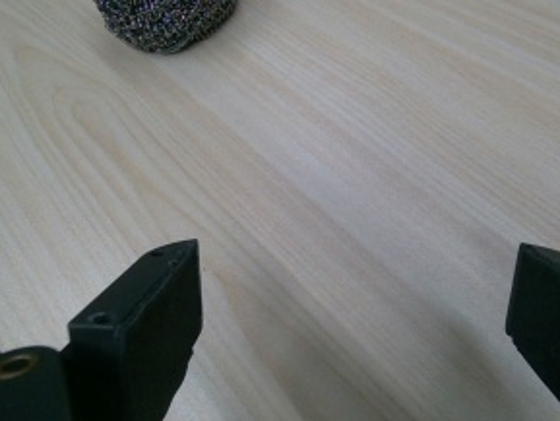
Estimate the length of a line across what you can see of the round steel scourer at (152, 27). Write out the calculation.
Real size ≈ 4.4 cm
Opposite edges: (107, 27), (217, 27)
Size in the image = 217 - 107 = 110 px
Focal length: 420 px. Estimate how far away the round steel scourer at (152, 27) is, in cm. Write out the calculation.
Depth = focal length · real size / size in the image = 420 · 4.4 / 110 = 16.8 cm
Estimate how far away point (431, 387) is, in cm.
11.9
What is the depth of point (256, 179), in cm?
15.1
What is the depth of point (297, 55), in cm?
17.1
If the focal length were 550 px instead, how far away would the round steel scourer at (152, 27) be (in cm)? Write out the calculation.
Depth = focal length · real size / size in the image = 550 · 4.4 / 110 = 22.0 cm
